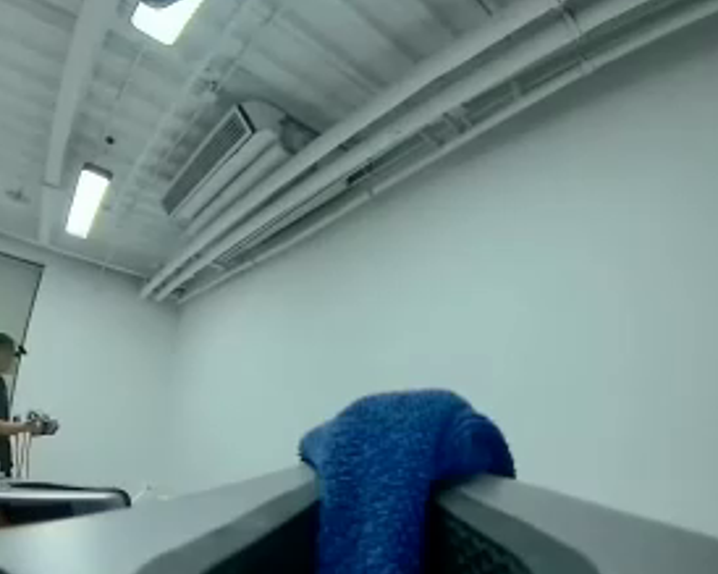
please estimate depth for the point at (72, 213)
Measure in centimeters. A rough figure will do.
251

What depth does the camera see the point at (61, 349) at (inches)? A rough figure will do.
131

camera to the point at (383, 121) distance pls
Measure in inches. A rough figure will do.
79

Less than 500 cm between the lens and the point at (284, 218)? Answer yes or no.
Yes.

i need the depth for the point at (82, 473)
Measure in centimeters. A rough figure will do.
312

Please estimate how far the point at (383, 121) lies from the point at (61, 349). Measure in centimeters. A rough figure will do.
363

